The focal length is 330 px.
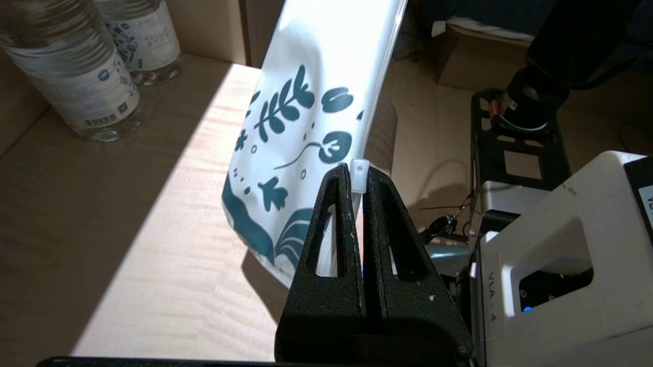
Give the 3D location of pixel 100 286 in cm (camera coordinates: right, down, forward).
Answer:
(-17.6, 7.5, 25.2)

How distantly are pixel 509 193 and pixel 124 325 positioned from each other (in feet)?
1.667

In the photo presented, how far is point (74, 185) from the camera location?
29.4 cm

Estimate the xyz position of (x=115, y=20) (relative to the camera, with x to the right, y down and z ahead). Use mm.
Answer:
(-192, -152, 294)

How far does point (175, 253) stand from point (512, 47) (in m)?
1.482

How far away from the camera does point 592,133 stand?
5.006 feet

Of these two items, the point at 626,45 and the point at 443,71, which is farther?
the point at 443,71

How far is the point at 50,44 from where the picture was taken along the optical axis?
0.231 m

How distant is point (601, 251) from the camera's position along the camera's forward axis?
0.843 ft

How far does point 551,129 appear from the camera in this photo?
57.2 centimetres

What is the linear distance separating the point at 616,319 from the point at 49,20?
1.462 feet

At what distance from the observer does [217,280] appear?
26.4 cm

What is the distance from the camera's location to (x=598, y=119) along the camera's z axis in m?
1.586

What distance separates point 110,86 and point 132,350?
0.213 metres

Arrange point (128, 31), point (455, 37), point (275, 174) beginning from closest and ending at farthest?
point (275, 174)
point (128, 31)
point (455, 37)

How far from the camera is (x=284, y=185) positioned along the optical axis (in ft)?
0.551

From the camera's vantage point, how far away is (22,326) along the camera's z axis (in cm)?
23.3

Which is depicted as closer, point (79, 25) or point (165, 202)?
point (79, 25)

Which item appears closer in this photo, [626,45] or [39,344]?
[39,344]

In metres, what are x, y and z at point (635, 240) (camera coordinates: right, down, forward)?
(0.213, 0.036, 0.228)

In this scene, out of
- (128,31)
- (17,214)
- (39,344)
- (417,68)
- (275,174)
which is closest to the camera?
(275,174)

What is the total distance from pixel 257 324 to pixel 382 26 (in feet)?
0.718

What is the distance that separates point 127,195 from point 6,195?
0.327 ft
